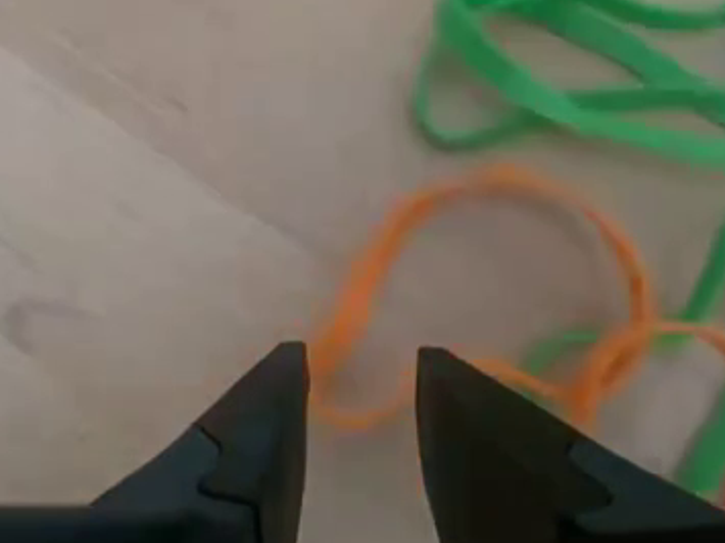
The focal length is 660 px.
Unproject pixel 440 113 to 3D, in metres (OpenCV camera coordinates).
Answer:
(0.015, -0.032, 0.134)

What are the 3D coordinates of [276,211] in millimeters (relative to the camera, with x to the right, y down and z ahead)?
(-17, -12, 129)

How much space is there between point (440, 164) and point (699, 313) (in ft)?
0.191

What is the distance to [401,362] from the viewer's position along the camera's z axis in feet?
0.428

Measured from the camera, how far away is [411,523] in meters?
0.129

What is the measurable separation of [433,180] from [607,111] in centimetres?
3.7

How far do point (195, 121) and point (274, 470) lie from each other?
0.275 feet

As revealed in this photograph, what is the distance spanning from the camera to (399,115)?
133 millimetres

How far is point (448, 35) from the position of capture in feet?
0.434

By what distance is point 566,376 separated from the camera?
13.3 centimetres

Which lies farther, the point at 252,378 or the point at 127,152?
the point at 127,152

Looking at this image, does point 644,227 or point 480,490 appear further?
point 644,227

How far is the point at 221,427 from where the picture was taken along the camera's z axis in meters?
0.073

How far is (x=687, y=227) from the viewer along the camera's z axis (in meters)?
0.138

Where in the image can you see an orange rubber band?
[507,294]

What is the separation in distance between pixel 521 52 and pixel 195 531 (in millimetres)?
123

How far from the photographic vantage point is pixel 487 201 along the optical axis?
0.134 m
